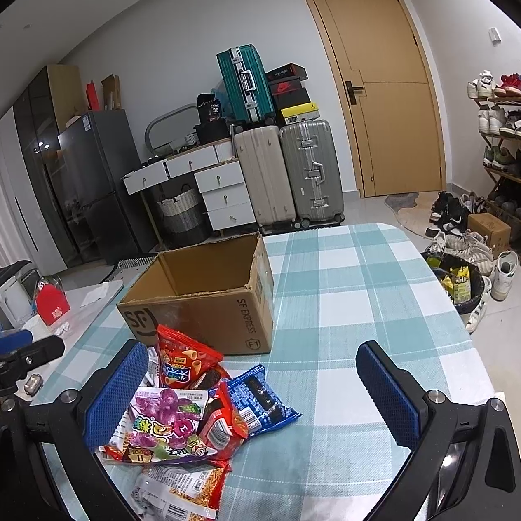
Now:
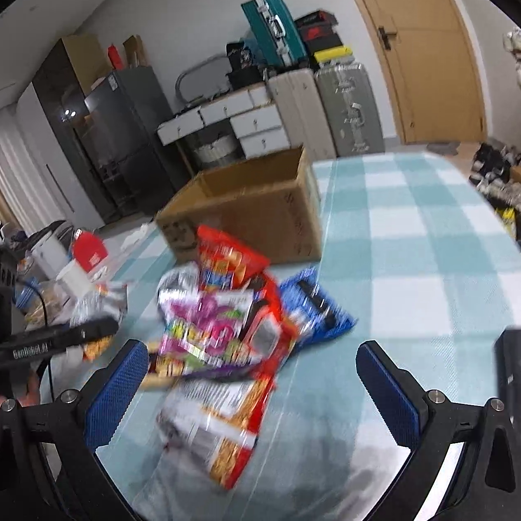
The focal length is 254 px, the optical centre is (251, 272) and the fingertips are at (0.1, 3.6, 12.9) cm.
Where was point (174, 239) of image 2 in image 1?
[135, 325]
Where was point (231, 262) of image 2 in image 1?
[188, 358]
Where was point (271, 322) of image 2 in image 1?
[224, 423]
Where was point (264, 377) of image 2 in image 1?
[220, 464]
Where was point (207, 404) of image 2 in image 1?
[175, 487]
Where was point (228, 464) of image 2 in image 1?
out of view
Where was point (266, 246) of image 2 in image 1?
[220, 341]
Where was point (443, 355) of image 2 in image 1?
[379, 439]
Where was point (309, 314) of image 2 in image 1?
[257, 411]
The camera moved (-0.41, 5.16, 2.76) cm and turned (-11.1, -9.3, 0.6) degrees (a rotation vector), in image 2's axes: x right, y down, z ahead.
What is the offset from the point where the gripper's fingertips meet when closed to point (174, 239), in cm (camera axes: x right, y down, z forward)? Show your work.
Same point in image 1: (135, 325)
Lens distortion: too large to triangulate
Depth by eye ≈ 32.3 cm
Right of the camera ≈ -10.2 cm
Down from the camera ≈ -4.4 cm
Offset = (right, down, depth) - fingertips = (-10.2, -4.4, 32.3) - (0.1, 3.6, 12.9) = (-10.3, -8.0, 19.4) cm
Between the fingers? no
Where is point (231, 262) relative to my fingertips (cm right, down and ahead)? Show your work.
Same point in image 1: (188, 358)
Lens distortion: too large to triangulate
Depth by eye ≈ 26.1 cm
Right of the camera = (x - centre x) * depth / focal length = (231 - 251) * 26.1 / 254 = -2.1 cm
Down from the camera = (y - centre y) * depth / focal length = (262 - 272) * 26.1 / 254 = -1.0 cm
Offset = (right, down, depth) - fingertips = (-2.1, -1.0, 26.1) - (0.1, 3.6, 12.9) = (-2.2, -4.6, 13.2) cm
Between the fingers? no
